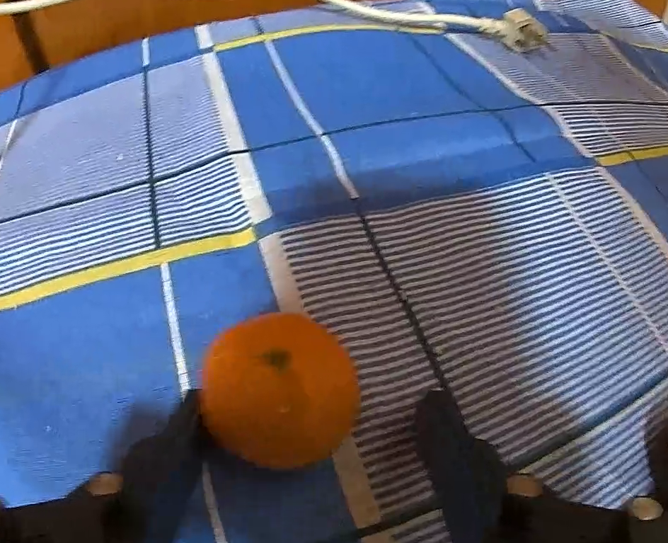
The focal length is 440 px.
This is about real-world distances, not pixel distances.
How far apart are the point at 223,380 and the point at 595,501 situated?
4.55 inches

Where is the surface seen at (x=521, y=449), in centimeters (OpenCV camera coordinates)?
(5.7, 5.3, 11.4)

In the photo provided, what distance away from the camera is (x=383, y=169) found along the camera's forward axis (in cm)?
18.1

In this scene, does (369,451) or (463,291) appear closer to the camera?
(369,451)

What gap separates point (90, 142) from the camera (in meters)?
0.19

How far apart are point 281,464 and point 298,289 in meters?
0.06

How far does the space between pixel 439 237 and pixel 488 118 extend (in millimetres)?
92

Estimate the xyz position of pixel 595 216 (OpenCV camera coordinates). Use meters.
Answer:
(0.120, -0.026, 0.173)

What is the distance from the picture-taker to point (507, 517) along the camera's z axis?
0.07m

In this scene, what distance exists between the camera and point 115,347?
0.425 feet

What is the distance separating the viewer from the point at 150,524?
64mm

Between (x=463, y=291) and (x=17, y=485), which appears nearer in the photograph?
(x=17, y=485)

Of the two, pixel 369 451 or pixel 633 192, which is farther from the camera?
pixel 633 192

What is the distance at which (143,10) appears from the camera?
0.26 m

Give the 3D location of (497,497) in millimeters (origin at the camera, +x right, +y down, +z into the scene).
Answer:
(33, 44, 73)

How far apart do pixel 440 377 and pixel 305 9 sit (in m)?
0.27

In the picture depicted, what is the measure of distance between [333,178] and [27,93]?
0.768ft

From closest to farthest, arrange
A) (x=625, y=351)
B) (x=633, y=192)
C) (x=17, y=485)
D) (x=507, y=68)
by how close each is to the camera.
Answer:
1. (x=17, y=485)
2. (x=625, y=351)
3. (x=633, y=192)
4. (x=507, y=68)

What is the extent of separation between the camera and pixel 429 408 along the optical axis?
4.06 inches

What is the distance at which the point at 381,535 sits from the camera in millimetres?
100

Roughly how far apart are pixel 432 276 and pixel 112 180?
0.471ft

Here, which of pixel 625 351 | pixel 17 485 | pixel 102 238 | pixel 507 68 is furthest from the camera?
pixel 507 68

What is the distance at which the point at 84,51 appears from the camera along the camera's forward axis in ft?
0.88
